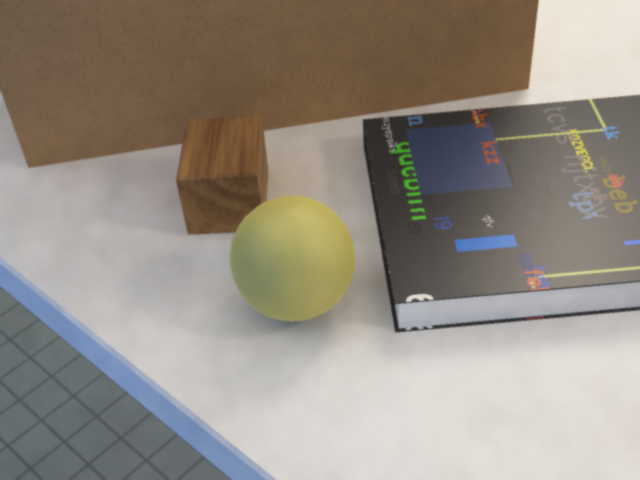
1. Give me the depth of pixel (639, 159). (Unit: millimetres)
Pixel (639, 159) sits about 455 millimetres away.
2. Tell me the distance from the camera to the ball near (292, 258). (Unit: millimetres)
About 377 millimetres.
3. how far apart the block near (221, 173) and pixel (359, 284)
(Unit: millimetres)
86 millimetres
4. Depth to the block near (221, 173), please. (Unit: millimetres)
438 millimetres or so.
